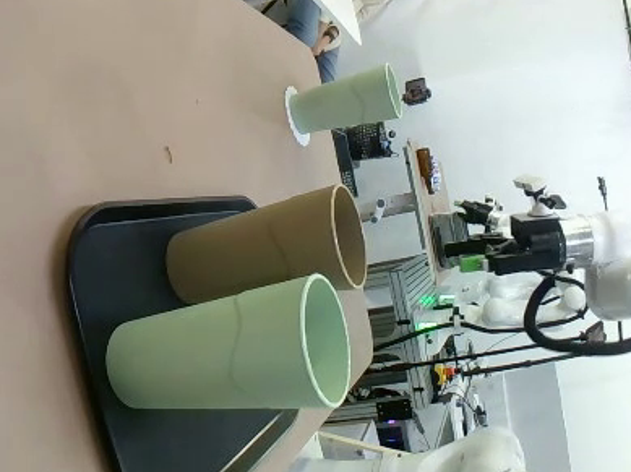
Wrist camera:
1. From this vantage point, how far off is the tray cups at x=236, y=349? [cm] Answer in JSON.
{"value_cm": 34.7}
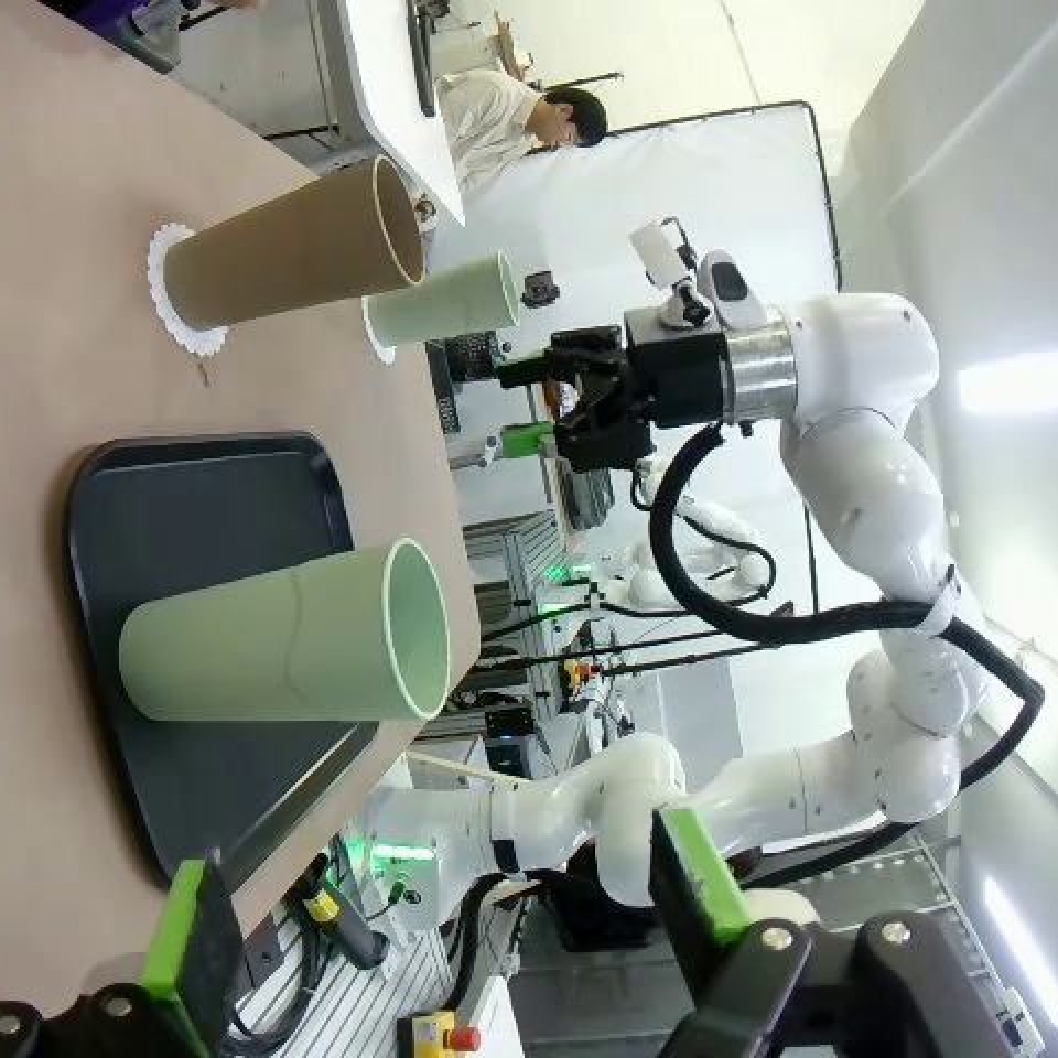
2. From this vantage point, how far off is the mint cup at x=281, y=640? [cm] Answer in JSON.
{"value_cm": 35.0}
